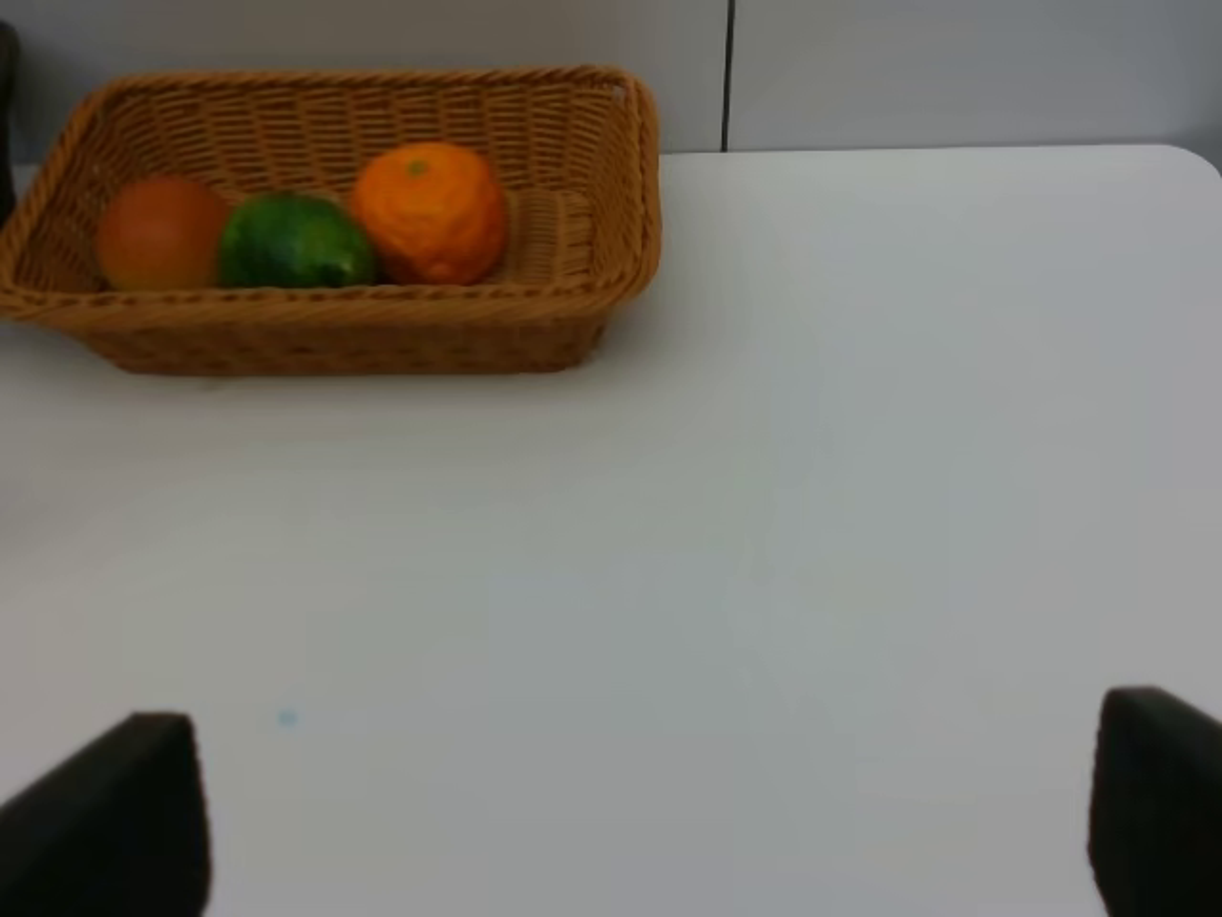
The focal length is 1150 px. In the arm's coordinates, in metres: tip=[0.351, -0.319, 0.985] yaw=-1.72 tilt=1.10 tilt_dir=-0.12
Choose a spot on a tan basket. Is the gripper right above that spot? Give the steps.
Tan basket: at (342, 331)
Spot straight below the gripper: below the image
Error right in the image ~ -0.133 m
Error up in the image ~ 0.324 m
Image right, in the arm's axes = (cos(yaw), sin(yaw)) = (cos(-1.72), sin(-1.72)) = (-0.149, -0.989)
Image up, in the arm's axes = (-sin(yaw), cos(yaw)) = (0.989, -0.149)
Move = error right * image right + error up * image up = -0.133 * (-0.149, -0.989) + 0.324 * (0.989, -0.149) = (0.340, 0.083) m
New position = tip + move = (0.351, -0.319) + (0.340, 0.083) = (0.691, -0.236) m
Length of the move = sqrt(0.340**2 + 0.083**2) = 0.350 m
Lined up (within 0.02 m)? 0.350 >= 0.02, so no
